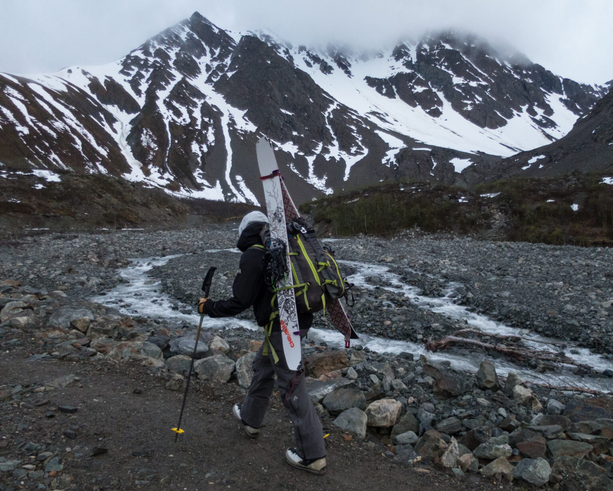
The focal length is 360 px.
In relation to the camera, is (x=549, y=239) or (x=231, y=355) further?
(x=549, y=239)

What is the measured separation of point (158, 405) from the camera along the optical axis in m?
4.38

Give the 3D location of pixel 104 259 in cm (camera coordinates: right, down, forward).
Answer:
(-1094, 78, 1938)

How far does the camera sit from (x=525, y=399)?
512 centimetres

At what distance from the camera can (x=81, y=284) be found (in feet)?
45.6

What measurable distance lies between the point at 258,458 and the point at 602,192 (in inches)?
1622

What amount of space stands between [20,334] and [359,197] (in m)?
45.5

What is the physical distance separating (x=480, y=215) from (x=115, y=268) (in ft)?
114

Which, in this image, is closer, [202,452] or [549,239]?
[202,452]

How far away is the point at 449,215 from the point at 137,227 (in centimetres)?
4325

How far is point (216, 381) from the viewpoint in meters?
5.20

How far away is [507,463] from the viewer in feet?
11.8

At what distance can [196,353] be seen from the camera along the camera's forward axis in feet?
19.8

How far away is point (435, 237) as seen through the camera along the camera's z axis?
123ft

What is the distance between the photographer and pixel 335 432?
4.21 meters

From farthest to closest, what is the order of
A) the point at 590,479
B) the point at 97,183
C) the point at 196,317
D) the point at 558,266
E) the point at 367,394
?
the point at 97,183 > the point at 558,266 > the point at 196,317 > the point at 367,394 > the point at 590,479

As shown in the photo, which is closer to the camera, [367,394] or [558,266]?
[367,394]

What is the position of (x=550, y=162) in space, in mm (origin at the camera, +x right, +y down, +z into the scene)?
(53889, -18418, 79062)

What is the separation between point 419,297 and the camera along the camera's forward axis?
13.0 metres

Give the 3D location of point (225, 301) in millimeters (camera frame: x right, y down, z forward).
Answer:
(-797, 547, 3531)

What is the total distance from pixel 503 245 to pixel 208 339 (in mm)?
21878

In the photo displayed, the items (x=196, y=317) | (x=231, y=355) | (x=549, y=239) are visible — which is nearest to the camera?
(x=231, y=355)

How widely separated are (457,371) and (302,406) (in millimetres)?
4063
